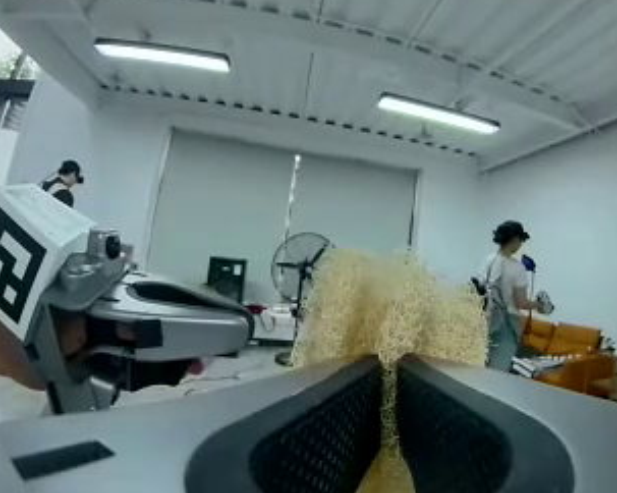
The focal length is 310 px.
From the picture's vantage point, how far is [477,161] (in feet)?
12.12

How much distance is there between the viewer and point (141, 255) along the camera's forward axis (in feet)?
11.86

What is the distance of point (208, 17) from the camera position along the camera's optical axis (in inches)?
71.24

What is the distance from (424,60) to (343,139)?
5.993 feet

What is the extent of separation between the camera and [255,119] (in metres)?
3.54

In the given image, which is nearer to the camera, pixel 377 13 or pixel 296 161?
pixel 377 13

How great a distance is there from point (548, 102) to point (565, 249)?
1.47 m

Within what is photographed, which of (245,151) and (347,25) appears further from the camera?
(245,151)

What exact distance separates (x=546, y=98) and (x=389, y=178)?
7.104 ft

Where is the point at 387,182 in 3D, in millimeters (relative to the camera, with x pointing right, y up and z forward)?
(1002, 823, 3817)

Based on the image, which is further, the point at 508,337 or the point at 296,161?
the point at 296,161

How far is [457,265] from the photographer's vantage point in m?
3.70

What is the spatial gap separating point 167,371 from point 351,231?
11.980ft

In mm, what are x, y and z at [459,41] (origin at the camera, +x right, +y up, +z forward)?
(983, 1436, 1672)

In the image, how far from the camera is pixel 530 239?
2807 millimetres

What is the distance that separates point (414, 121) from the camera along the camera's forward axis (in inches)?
121.19

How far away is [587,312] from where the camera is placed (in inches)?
80.12

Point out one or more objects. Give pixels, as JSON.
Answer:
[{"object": "sponge", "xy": [387, 306]}]
